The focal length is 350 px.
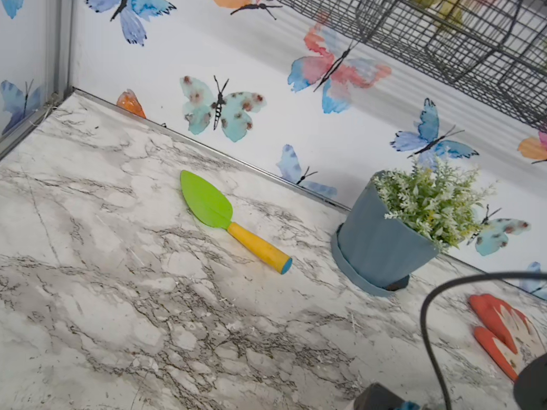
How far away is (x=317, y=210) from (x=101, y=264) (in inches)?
15.48

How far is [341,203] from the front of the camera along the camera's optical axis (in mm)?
740

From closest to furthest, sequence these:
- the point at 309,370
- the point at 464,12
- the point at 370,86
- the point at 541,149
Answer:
the point at 309,370 < the point at 464,12 < the point at 370,86 < the point at 541,149

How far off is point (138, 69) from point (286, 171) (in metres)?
0.32

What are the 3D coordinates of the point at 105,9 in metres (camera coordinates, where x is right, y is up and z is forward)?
(-0.267, 0.289, 0.547)

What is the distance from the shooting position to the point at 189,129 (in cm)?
65.4

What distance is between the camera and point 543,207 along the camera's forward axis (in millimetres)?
726

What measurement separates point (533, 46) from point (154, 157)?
55.7cm

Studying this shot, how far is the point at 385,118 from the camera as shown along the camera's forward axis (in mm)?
651

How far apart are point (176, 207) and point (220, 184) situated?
10.3cm

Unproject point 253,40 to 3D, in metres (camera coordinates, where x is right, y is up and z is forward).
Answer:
(-0.036, 0.238, 0.581)

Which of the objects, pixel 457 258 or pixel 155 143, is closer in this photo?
pixel 155 143

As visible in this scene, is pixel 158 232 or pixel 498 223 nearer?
pixel 158 232

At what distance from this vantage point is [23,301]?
31.0 cm

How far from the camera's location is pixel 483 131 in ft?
2.16

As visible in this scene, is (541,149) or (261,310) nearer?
(261,310)

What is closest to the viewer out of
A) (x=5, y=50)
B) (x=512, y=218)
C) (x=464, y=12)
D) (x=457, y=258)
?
(x=5, y=50)

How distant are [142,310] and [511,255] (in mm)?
728

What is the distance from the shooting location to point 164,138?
600 mm

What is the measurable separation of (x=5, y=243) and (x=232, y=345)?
10.84 inches

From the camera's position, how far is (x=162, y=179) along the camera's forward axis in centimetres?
52.6

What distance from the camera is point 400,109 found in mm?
642

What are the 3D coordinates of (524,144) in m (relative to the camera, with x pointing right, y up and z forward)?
(0.389, 0.086, 0.667)
